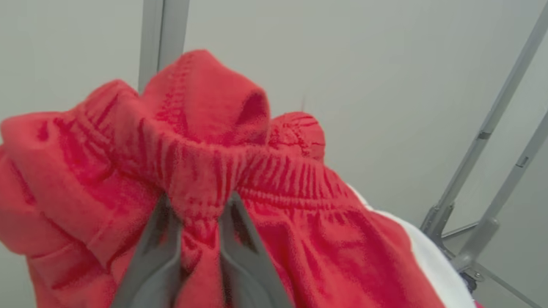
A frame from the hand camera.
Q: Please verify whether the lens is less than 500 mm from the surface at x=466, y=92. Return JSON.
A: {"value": false}
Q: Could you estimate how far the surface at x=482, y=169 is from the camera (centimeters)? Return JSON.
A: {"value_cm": 118.4}
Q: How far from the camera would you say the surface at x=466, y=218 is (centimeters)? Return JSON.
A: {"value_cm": 125.5}
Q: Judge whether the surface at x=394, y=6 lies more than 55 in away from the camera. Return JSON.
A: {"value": false}
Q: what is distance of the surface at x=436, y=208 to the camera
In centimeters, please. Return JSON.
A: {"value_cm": 120.1}
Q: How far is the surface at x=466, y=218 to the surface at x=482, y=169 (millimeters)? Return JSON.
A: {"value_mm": 174}
